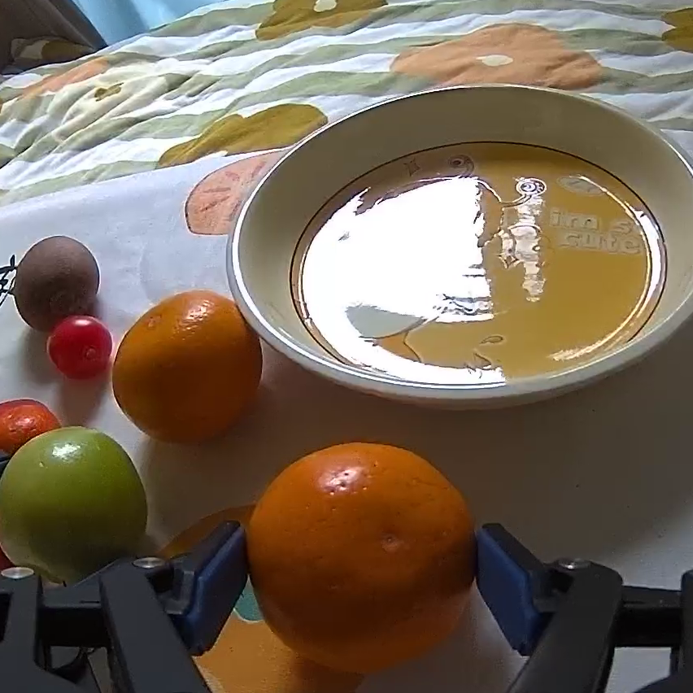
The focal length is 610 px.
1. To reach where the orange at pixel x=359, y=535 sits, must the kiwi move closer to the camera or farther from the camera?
closer
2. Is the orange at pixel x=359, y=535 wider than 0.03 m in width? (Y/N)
Y.
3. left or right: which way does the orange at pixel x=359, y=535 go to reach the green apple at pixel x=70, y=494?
left
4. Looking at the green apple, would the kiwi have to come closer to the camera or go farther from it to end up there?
closer
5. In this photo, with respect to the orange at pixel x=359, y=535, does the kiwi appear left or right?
left
